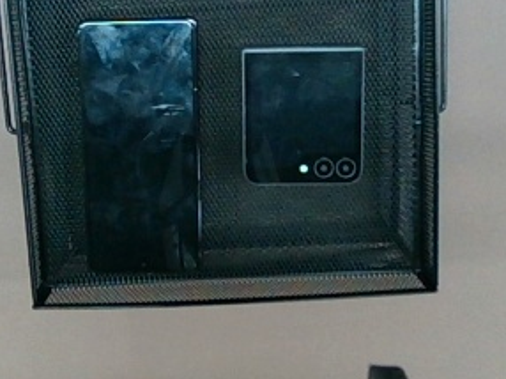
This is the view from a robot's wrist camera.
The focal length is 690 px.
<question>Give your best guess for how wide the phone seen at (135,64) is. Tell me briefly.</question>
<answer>I'd put it at 7.1cm.</answer>
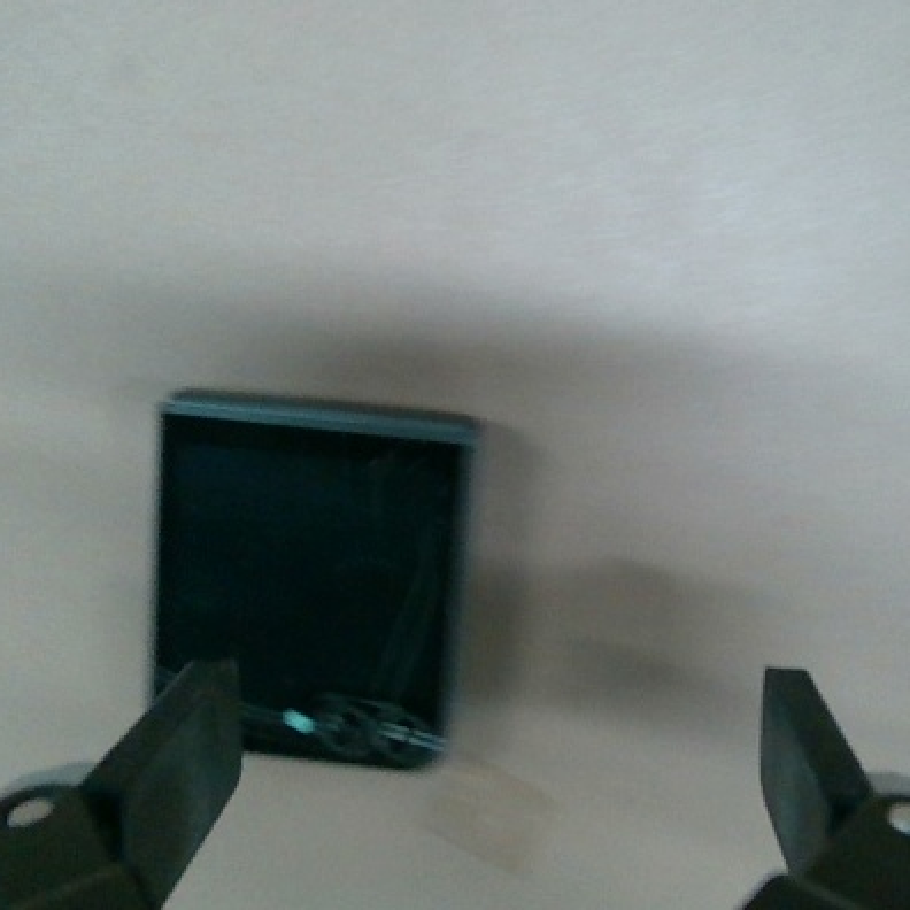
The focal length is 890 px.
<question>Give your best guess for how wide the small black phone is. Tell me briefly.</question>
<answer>I'd put it at 6.9cm.</answer>
